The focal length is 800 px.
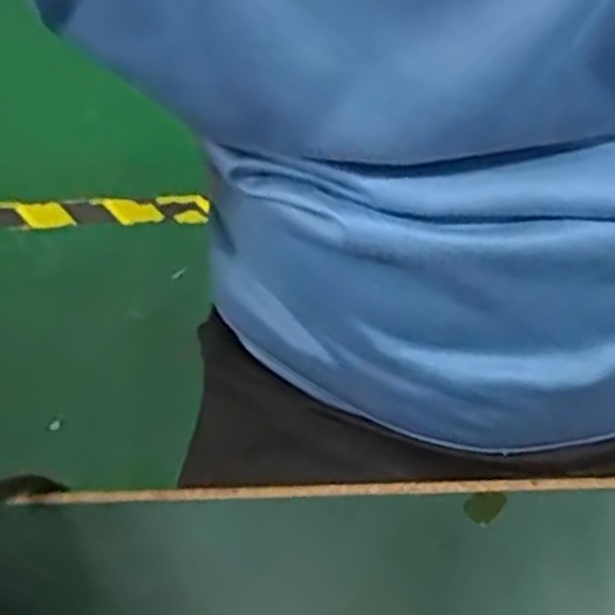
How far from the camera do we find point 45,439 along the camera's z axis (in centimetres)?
115.4

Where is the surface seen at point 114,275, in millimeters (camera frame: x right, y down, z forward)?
(-283, -44, 1291)

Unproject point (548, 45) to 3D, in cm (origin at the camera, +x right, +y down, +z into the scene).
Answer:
(7.5, -8.1, 24.5)

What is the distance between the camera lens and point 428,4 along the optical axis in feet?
0.787

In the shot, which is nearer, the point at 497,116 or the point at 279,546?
the point at 497,116

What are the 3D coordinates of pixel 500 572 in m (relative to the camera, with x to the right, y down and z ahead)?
(0.091, 0.124, 0.361)

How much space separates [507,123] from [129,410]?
0.959 metres

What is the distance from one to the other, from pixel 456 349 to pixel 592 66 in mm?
138

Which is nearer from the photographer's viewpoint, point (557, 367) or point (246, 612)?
point (557, 367)

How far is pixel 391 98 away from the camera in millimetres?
275

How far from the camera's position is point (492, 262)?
0.312 metres

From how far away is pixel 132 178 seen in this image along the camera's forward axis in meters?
1.407

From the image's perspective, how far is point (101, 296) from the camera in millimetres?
1273

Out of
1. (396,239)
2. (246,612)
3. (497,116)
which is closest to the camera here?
(497,116)

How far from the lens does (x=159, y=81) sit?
288 millimetres

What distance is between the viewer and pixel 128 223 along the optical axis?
4.341 ft

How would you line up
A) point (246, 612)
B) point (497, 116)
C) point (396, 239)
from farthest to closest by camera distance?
point (246, 612)
point (396, 239)
point (497, 116)

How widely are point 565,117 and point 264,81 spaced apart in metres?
0.104

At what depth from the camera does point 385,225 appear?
12.49 inches

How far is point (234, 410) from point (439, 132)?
0.795 ft

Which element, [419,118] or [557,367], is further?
[557,367]

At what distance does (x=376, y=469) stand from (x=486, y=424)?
0.091m

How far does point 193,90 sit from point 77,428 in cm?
94.4
